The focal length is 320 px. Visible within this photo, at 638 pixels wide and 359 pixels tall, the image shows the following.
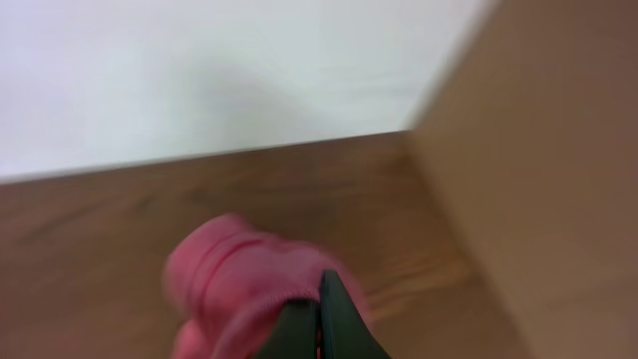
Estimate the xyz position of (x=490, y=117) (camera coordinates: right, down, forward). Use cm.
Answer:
(28.5, -9.9, 52.5)

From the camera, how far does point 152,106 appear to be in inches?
18.04

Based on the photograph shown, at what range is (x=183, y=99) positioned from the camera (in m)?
0.47

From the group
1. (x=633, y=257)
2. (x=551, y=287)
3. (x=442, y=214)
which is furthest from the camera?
(x=442, y=214)

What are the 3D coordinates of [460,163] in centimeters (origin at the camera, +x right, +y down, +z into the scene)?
(26.8, -2.8, 60.0)

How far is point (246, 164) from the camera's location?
1.952ft

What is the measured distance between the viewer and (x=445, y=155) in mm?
631

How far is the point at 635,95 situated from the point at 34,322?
75.7 cm

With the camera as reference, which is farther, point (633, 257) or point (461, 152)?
point (461, 152)

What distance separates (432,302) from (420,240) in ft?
0.35

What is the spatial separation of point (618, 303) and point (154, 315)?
0.60 meters

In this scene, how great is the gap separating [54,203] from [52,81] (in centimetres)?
20.1

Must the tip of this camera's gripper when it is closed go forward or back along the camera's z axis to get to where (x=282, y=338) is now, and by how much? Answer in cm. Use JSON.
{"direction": "back", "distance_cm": 3.6}

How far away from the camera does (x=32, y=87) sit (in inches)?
15.01

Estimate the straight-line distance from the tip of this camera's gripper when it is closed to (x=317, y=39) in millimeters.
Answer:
428

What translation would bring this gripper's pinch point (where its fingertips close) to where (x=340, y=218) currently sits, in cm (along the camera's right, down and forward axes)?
(4.3, 3.7, 47.8)

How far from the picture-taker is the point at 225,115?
0.52 meters

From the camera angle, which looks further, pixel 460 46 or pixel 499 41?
pixel 460 46

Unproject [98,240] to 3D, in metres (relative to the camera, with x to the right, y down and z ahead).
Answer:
(-0.318, 0.092, 0.468)

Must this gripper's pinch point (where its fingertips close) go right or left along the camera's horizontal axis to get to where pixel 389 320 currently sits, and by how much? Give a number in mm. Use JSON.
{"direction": "right", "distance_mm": 113}

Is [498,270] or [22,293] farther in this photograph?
[498,270]

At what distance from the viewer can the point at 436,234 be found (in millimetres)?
596

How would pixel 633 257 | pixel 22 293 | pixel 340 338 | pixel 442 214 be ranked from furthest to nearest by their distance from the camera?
pixel 442 214
pixel 22 293
pixel 633 257
pixel 340 338

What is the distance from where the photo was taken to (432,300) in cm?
52.5

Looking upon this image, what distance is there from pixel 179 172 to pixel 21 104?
222 millimetres

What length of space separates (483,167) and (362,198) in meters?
0.22

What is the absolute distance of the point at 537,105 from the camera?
0.45 meters
